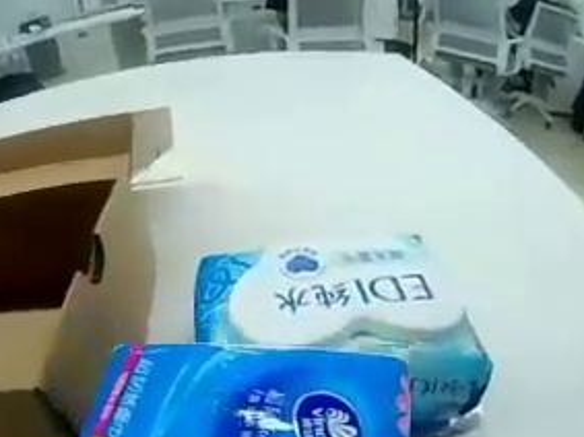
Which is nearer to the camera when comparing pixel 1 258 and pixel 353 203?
pixel 1 258

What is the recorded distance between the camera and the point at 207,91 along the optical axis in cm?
68.6

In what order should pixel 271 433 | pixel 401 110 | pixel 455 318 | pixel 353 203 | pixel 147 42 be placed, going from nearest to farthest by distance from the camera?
pixel 271 433
pixel 455 318
pixel 353 203
pixel 401 110
pixel 147 42

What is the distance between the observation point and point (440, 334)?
0.573 feet

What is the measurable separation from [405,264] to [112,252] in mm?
145

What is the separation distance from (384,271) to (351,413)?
106mm

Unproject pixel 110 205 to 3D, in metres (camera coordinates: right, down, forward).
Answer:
(-0.093, -0.010, 0.212)

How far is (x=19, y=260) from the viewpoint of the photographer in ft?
0.843

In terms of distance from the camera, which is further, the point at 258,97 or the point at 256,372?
the point at 258,97

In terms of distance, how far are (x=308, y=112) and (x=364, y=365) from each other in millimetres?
501

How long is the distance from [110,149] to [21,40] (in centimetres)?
311.8

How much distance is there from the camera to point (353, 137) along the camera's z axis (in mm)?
509

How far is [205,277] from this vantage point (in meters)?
0.219

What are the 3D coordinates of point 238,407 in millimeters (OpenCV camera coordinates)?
(-13, 47, 101)

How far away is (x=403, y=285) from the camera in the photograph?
0.193m

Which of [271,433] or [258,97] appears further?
[258,97]

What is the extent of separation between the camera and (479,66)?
7.955 ft

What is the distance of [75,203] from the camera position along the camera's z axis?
0.800 ft

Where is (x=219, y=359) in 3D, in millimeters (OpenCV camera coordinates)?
(-20, 39, 114)

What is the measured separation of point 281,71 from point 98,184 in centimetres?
60.4

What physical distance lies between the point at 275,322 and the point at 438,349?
7.1 cm

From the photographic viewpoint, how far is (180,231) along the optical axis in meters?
0.346

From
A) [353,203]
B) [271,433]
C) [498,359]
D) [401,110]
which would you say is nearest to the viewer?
[271,433]
